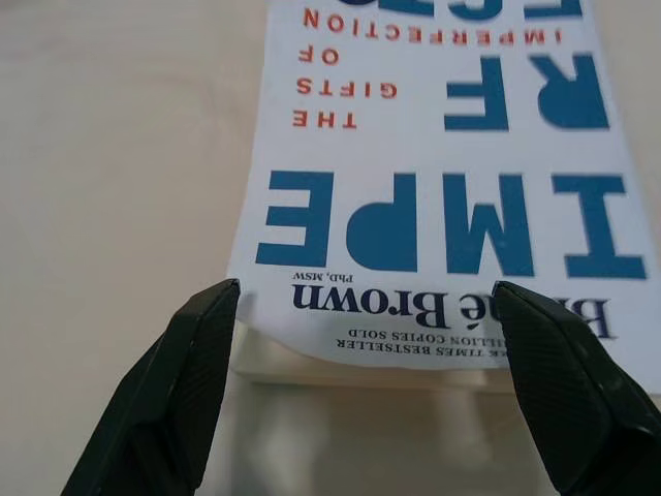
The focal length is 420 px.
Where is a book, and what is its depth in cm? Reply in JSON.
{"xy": [433, 195], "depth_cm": 14.5}
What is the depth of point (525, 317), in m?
0.09
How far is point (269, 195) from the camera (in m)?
0.15
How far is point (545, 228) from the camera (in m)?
0.14
